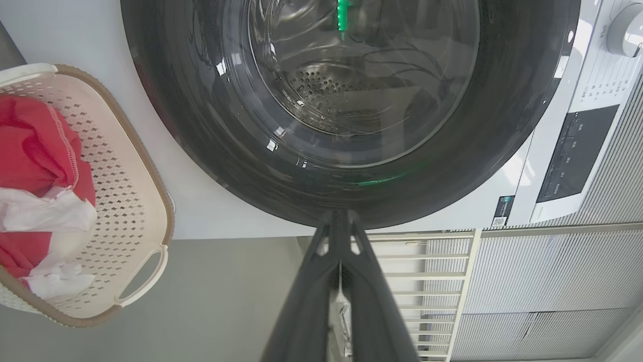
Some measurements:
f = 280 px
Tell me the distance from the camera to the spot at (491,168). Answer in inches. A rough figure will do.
13
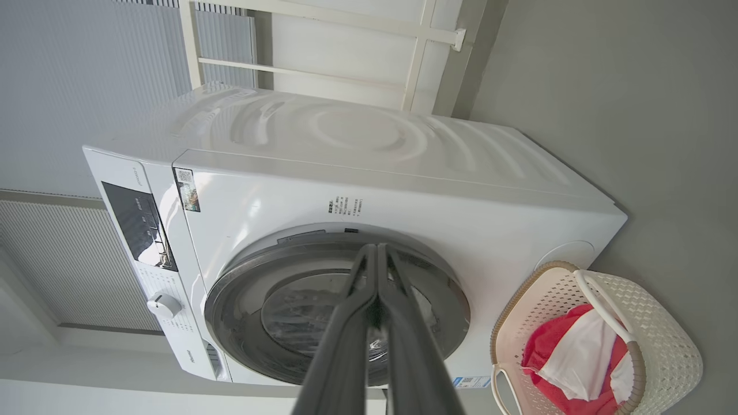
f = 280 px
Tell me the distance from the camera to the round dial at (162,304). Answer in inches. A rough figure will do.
20
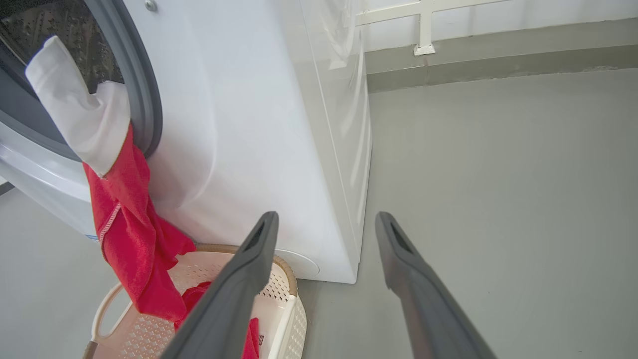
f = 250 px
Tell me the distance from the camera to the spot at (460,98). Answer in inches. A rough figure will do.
30
